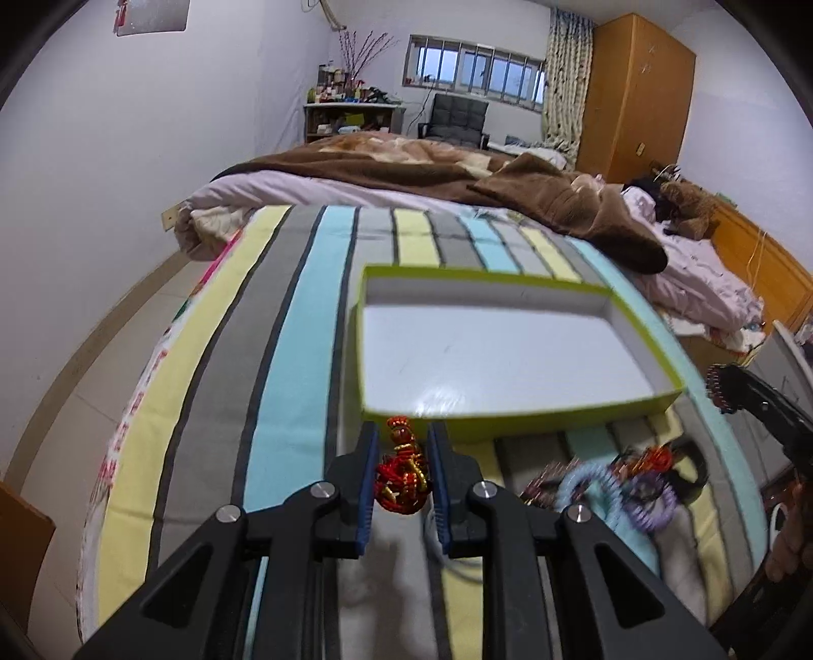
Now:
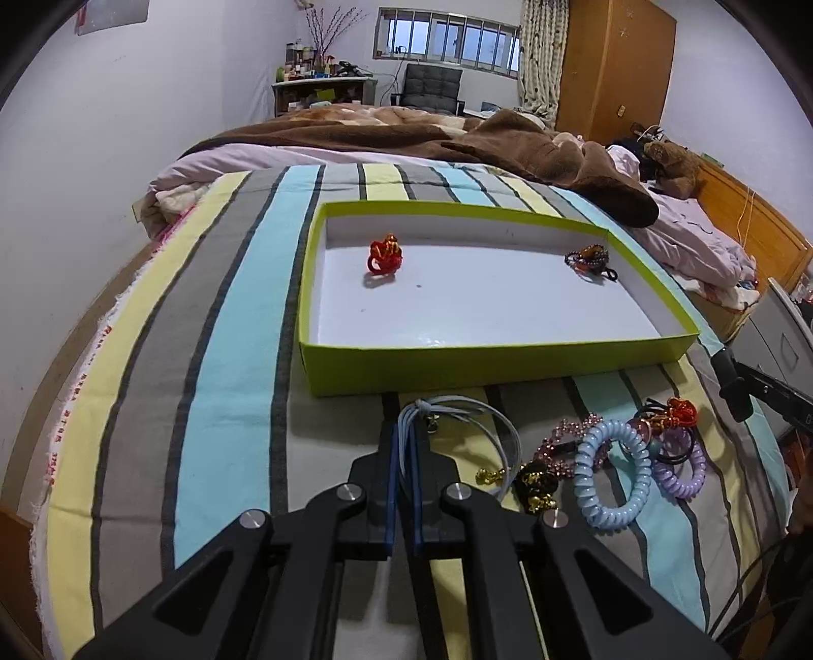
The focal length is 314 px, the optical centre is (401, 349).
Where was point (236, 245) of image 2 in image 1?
[283, 287]
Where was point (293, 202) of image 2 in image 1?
[333, 247]
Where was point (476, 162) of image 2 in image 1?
[499, 206]
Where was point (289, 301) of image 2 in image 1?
[336, 349]
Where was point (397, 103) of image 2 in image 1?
[424, 133]
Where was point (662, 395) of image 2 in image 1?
[643, 443]
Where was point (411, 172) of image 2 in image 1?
[439, 224]
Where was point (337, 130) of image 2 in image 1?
[368, 166]
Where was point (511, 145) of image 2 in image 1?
[532, 190]
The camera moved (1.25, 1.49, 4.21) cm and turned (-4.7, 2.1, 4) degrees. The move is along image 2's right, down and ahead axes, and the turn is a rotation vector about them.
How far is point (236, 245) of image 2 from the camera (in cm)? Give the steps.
Match in image 1: (283, 287)
Lens distortion: too large to triangulate
Estimated depth ≈ 22.4 cm
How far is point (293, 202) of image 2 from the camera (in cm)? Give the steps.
Match in image 1: (333, 247)
Lens distortion: too large to triangulate
Estimated depth ≈ 28.4 cm
